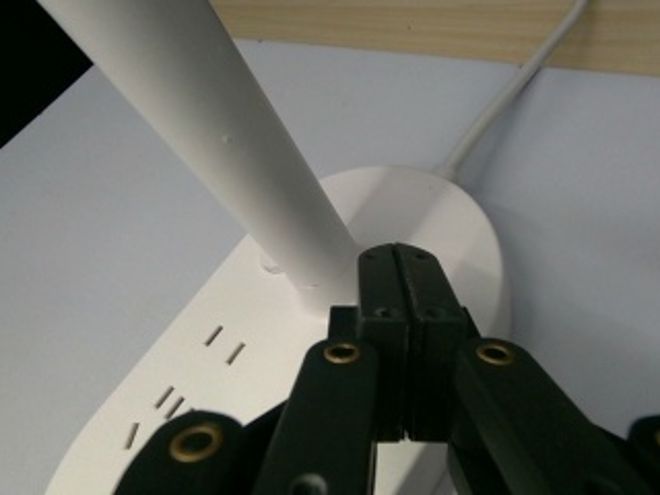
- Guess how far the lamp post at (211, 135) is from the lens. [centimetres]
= 8.6
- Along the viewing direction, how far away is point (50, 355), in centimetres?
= 22.8
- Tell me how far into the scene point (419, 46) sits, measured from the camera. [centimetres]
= 27.9
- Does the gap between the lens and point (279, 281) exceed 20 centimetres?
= Nope.
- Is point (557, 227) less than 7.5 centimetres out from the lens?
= Nope.
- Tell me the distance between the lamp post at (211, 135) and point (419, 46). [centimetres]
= 23.4
